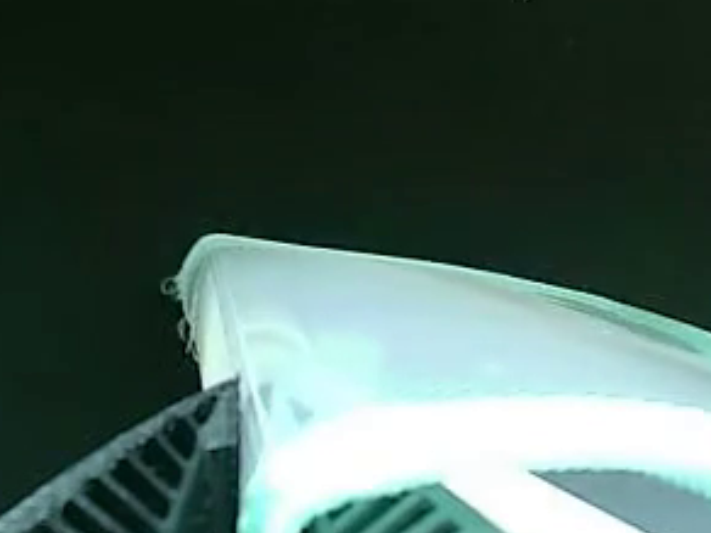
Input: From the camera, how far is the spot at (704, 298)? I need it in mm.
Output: 349 mm
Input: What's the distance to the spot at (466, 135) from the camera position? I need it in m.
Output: 0.355 m
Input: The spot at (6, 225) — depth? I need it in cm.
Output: 32.2 cm
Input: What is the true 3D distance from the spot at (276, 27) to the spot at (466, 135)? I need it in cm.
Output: 7.1 cm
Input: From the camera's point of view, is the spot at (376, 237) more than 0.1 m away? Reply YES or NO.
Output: YES
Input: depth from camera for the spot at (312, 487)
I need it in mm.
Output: 104 mm
